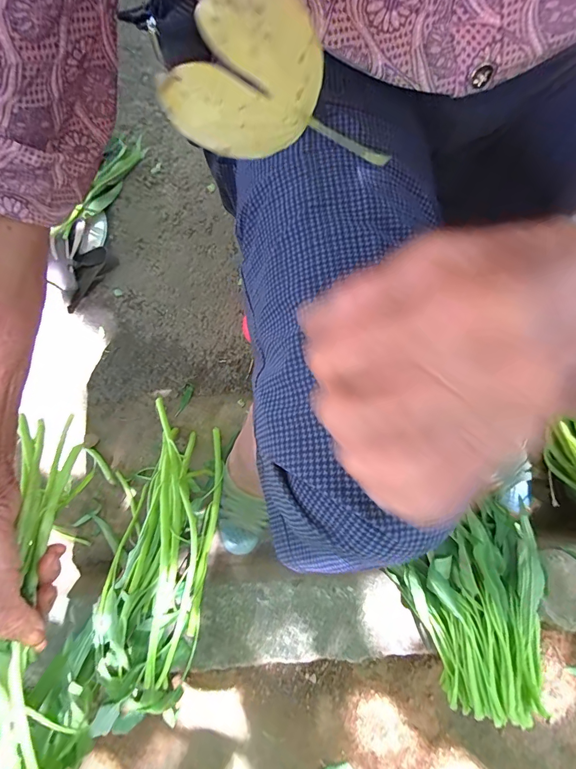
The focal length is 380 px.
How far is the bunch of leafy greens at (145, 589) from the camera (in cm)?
51.0
